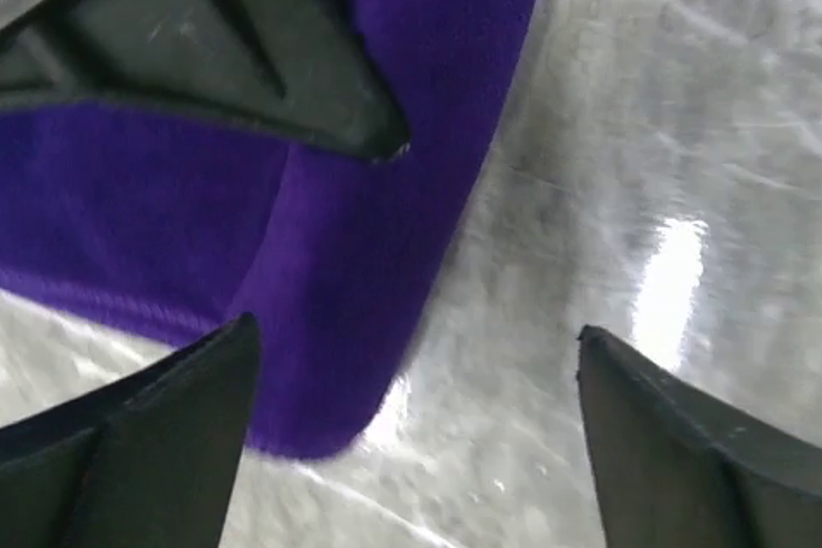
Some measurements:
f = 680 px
**If you want to line up with the purple cloth @ <149, 224>, is it a left or a right move? Reply in plain English.**
From the hand's current position, the purple cloth @ <149, 224> is to the left.

**Still short of the purple cloth @ <149, 224> after the jaws advance 7 inches straight ahead? Yes or no?**
no

